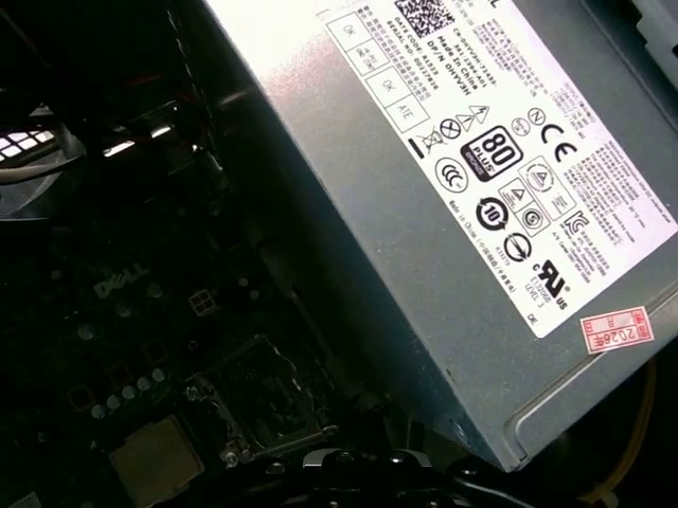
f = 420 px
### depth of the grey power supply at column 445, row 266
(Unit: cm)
8.0cm

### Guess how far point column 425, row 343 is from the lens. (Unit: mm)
77mm

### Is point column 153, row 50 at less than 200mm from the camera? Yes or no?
yes

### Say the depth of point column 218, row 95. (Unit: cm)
12.6cm

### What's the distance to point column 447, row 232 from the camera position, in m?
0.082m

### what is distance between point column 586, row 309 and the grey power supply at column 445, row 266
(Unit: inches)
1.2in

